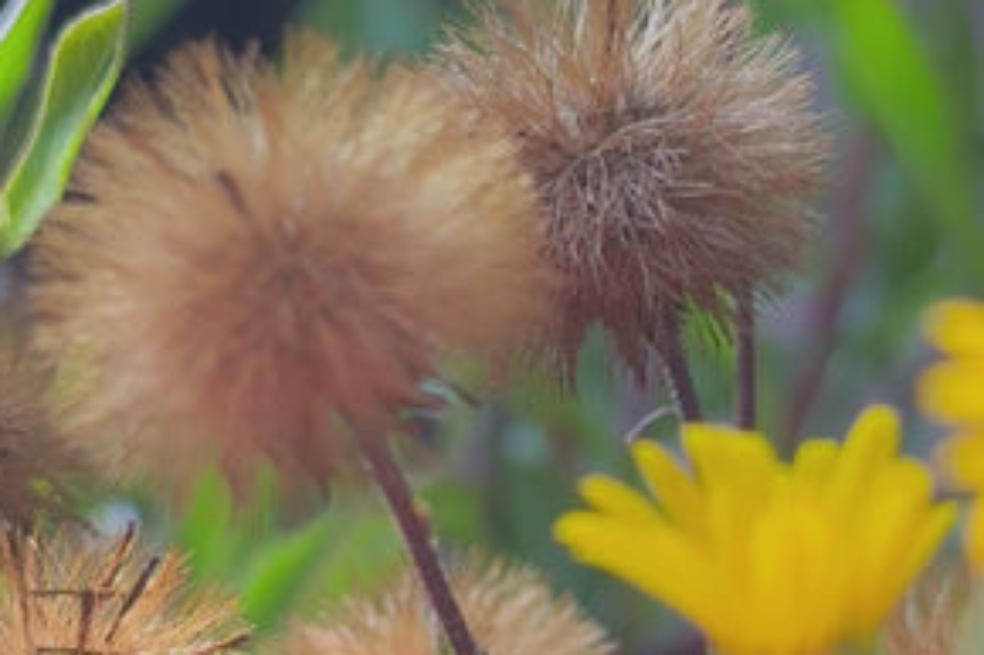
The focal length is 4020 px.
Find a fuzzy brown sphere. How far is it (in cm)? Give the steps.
Pixel: (273, 266)
Edges: (49, 361), (503, 157)
Size in the image = √((503 - 49)² + (361 - 157)²) = 498 px
Real size ≈ 2.6 cm
Depth = focal length · real size / size in the image = 4020 · 2.6 / 498 = 21.0 cm
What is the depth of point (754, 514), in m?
0.196
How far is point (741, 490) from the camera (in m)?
0.196
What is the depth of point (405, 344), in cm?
21.0
